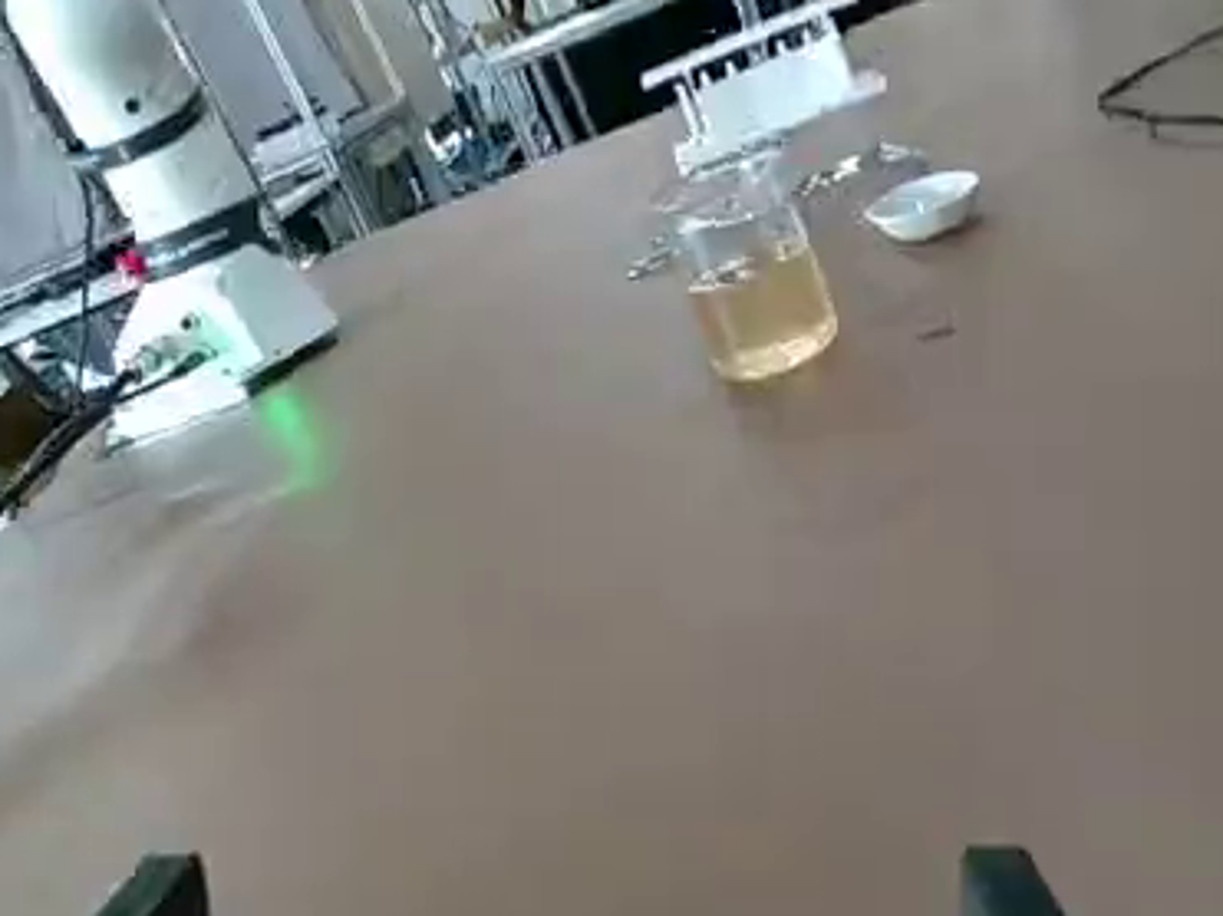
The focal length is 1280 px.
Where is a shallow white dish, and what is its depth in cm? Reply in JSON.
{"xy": [921, 205], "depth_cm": 75.6}
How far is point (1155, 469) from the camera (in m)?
0.429
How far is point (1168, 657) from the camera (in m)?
0.342
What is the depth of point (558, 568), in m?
0.546
